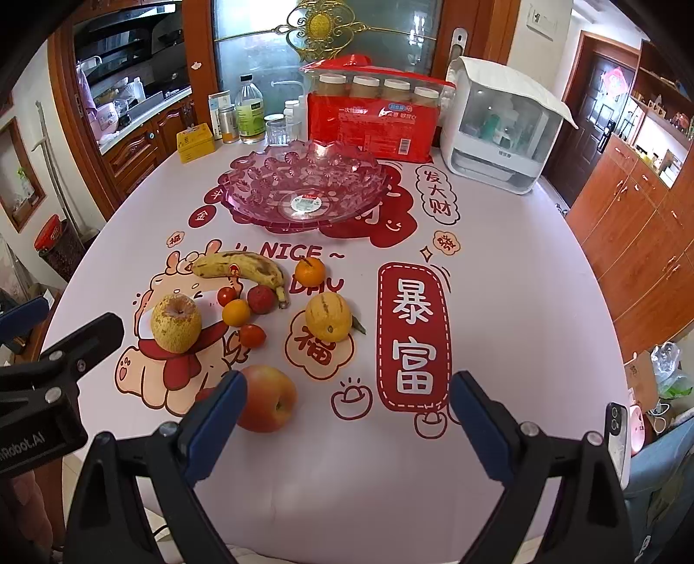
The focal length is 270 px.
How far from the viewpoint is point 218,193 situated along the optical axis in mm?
450

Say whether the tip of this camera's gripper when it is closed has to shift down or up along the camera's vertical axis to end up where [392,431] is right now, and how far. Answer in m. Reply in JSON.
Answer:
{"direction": "down", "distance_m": 0.102}

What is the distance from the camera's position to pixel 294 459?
0.23m

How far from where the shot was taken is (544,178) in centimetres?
215.5

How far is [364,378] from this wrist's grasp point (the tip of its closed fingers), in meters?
0.16

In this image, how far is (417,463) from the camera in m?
0.23

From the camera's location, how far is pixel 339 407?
26.1cm

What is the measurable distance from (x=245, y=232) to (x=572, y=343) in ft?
1.86

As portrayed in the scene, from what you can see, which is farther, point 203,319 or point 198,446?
point 203,319

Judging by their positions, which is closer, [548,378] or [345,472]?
[345,472]

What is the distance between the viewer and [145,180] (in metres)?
0.49

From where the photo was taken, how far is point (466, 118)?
1.374 ft

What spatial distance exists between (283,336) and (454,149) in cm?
51.9

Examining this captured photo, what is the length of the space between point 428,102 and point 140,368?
678 millimetres

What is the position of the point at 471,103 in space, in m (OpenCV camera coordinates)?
(0.252, -0.398, 0.387)

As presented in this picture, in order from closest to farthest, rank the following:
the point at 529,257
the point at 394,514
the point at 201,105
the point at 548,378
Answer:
1. the point at 394,514
2. the point at 548,378
3. the point at 529,257
4. the point at 201,105

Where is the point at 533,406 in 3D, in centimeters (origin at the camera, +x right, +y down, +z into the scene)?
(24.3, 14.2, 26.4)

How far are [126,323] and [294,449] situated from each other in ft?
0.98

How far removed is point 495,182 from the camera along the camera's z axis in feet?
1.73

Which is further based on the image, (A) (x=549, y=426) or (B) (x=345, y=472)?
(A) (x=549, y=426)

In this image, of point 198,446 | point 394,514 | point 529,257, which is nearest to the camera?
point 198,446

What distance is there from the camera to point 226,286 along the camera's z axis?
1.093 feet

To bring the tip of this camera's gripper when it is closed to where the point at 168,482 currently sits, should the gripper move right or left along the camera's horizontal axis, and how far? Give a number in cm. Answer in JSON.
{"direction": "left", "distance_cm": 4.9}

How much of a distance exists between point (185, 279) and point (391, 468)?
362mm

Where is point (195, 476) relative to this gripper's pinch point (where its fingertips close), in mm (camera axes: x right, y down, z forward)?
(-49, 20, -70)

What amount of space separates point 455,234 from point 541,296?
0.612 feet

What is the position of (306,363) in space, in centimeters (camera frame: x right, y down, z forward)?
(-4.6, 7.2, 28.5)
